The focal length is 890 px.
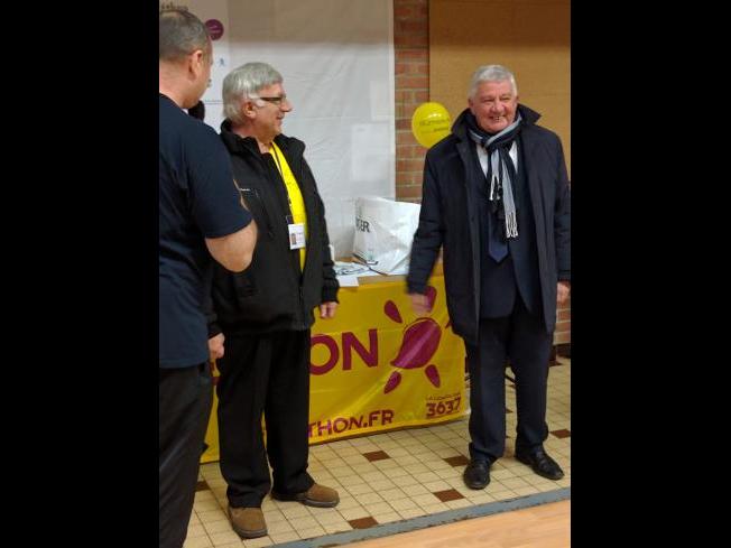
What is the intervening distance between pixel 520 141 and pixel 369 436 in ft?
5.20

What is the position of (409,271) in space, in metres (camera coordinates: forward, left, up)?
(3.70, -0.18, 0.01)

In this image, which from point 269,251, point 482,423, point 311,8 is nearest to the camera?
point 269,251

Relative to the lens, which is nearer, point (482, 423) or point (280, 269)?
point (280, 269)

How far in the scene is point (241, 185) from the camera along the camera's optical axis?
3059mm

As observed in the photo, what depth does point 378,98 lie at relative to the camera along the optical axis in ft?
15.3

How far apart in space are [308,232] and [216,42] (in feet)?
5.03

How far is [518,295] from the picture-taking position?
11.6ft

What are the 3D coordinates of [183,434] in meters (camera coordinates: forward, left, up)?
(2.14, 0.44, -0.39)

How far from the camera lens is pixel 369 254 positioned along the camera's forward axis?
4.30 m

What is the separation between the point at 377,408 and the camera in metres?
4.18

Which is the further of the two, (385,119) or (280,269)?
(385,119)

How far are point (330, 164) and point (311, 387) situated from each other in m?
1.24

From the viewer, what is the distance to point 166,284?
1.99 metres

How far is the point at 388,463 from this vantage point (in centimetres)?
386

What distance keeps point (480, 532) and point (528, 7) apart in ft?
10.4

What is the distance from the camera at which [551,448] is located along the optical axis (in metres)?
3.98

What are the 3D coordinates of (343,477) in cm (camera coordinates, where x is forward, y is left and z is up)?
(371, 9, -85)

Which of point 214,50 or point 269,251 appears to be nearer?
point 269,251

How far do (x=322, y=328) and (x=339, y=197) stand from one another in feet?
3.02

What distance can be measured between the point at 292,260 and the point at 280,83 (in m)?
0.63

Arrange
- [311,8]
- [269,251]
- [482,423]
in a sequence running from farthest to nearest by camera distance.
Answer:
[311,8]
[482,423]
[269,251]

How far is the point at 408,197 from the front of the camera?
482cm
